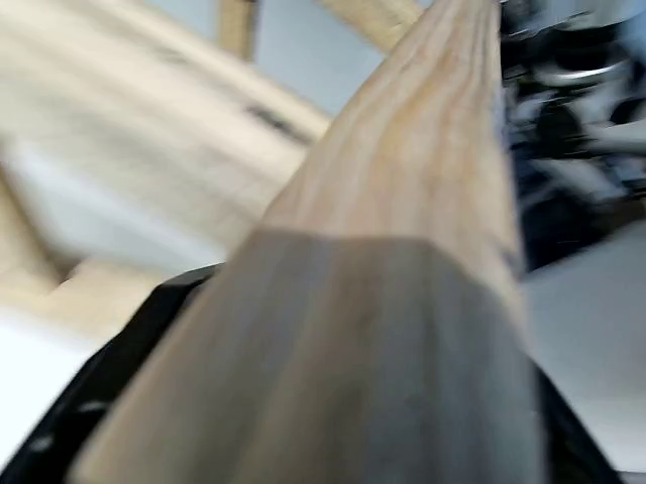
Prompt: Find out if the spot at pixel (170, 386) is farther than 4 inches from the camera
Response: No.

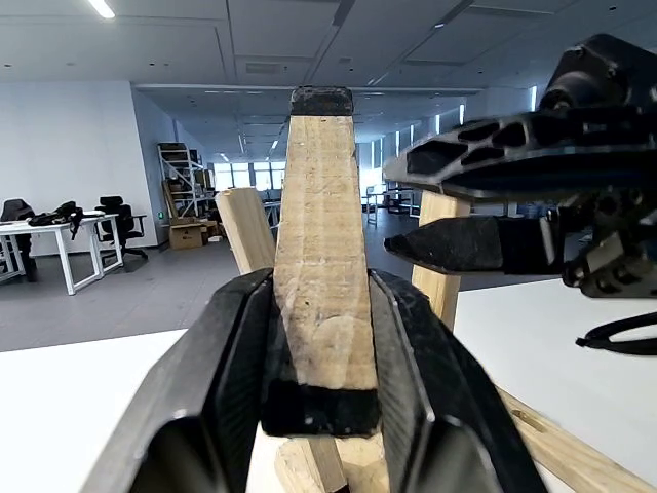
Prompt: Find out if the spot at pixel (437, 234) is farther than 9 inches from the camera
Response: No.

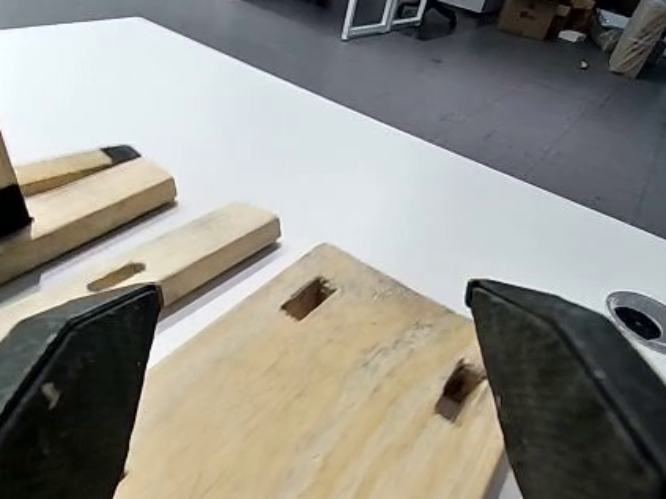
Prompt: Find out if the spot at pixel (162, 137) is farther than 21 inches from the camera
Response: No.

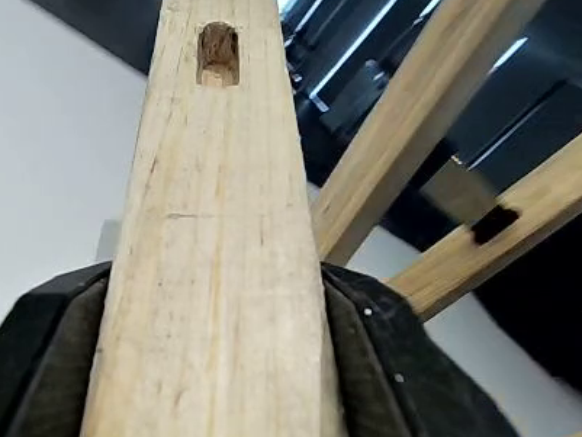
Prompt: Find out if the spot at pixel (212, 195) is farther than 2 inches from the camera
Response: Yes.

